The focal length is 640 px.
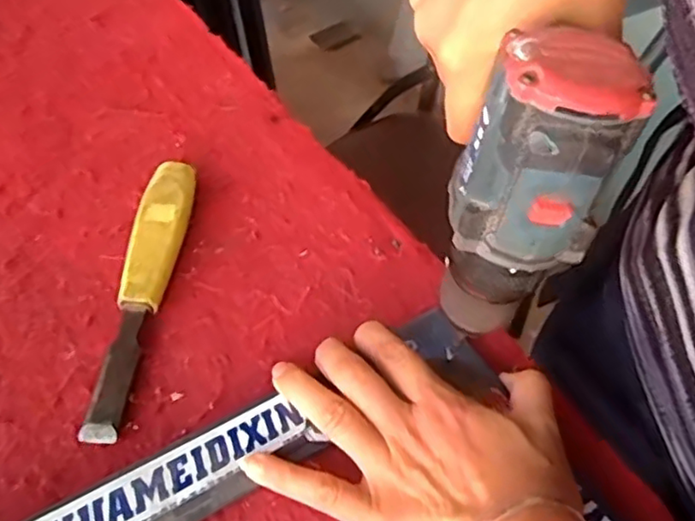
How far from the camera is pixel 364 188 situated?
46.9cm

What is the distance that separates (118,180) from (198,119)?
85 mm

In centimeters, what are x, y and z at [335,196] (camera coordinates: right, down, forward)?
(-0.9, -4.5, 45.7)

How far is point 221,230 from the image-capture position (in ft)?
1.396

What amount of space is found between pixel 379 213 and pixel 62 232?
0.212 metres

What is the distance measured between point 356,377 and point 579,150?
6.31 inches

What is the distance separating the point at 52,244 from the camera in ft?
1.341

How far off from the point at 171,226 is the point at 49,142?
0.142 metres

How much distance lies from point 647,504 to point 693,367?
0.128 metres

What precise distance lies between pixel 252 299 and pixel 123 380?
3.47 inches

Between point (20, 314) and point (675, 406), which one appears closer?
point (675, 406)

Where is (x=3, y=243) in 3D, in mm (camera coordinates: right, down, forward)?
(-219, -11, 409)

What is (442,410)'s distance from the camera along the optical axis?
1.027 feet

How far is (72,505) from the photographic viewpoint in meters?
0.295

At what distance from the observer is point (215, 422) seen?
1.113 feet

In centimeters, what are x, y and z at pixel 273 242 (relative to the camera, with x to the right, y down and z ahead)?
(-4.9, -1.2, 42.6)

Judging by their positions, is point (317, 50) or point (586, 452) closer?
point (586, 452)

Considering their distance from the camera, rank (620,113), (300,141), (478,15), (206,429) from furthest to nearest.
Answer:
(300,141) → (206,429) → (478,15) → (620,113)

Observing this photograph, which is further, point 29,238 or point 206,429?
point 29,238

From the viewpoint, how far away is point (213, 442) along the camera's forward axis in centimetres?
32.2

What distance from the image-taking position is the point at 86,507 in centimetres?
29.5

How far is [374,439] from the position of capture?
312 millimetres

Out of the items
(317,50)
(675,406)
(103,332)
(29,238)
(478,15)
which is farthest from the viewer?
(317,50)
